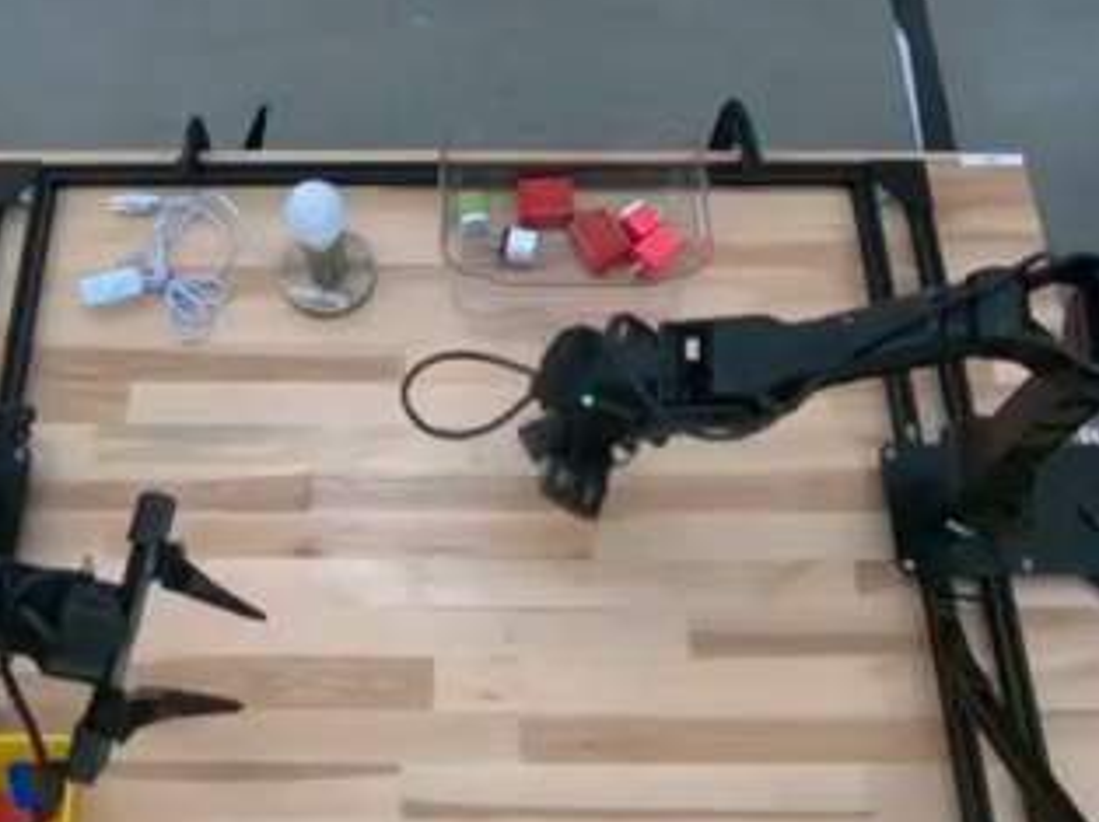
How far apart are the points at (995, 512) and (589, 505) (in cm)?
32.5
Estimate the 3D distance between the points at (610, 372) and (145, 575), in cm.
35.5
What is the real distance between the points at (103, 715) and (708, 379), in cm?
46.2
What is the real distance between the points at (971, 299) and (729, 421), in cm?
18.3
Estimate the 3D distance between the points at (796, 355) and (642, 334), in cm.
22.0
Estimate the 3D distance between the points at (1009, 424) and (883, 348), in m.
0.186
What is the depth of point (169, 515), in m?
0.696
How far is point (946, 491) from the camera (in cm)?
91.1
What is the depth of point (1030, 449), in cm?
83.1
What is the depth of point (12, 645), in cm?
68.4
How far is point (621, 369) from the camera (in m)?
0.822
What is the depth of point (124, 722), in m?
0.677
